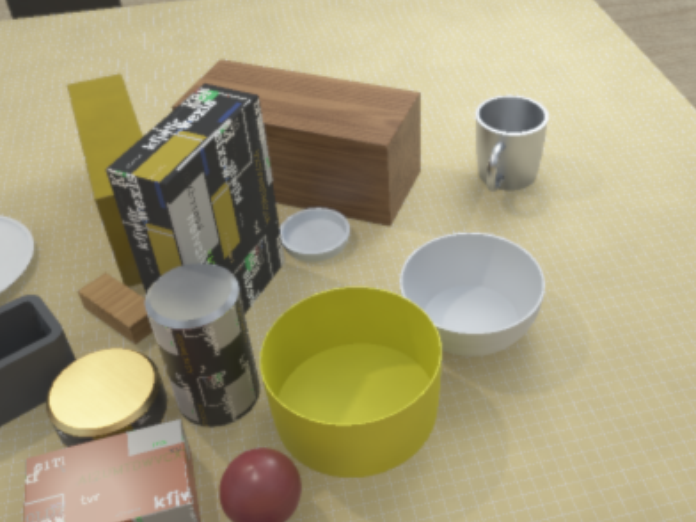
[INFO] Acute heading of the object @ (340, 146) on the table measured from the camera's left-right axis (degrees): 22 deg
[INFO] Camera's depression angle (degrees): 43 deg
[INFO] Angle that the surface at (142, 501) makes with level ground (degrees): 0 deg
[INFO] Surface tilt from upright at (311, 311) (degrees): 1 deg
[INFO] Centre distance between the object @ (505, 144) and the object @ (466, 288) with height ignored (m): 0.22m
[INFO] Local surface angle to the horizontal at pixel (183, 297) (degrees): 0 deg
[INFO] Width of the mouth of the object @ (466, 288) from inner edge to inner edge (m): 0.12m
